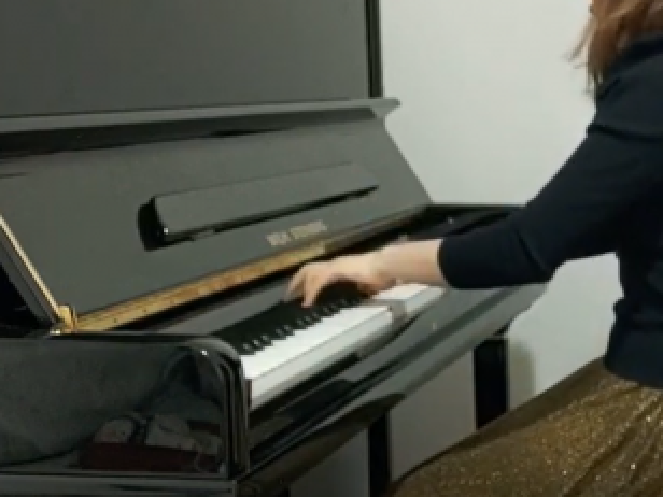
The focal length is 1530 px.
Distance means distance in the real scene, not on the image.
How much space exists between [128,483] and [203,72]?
2.36 feet

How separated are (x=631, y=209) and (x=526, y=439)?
0.28m

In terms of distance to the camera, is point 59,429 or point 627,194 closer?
point 59,429

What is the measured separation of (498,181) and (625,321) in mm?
1158

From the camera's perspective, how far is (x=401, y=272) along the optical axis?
171 centimetres

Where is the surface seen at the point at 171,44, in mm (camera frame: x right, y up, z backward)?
(-191, 243, -1829)

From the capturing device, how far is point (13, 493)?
1353 millimetres

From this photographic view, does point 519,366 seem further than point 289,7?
Yes

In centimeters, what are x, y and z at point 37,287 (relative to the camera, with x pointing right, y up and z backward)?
(-27, -4, -140)

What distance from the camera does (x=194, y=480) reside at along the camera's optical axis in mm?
1321

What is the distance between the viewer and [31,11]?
153 cm

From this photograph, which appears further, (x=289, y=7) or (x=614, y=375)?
(x=289, y=7)

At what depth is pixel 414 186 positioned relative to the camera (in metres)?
2.40

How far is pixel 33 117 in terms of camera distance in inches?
59.0

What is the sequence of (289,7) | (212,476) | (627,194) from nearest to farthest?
(212,476) < (627,194) < (289,7)

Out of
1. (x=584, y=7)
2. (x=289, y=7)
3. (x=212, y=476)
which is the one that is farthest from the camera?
(x=584, y=7)

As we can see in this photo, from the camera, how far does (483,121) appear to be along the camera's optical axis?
2865 millimetres

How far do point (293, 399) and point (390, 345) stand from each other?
27cm

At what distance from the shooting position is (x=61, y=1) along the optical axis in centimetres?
159

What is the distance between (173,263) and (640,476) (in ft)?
1.82

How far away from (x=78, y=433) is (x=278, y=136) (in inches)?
30.7

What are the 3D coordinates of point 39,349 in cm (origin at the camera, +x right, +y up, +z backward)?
(-25, -9, -133)

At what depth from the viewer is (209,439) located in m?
1.31
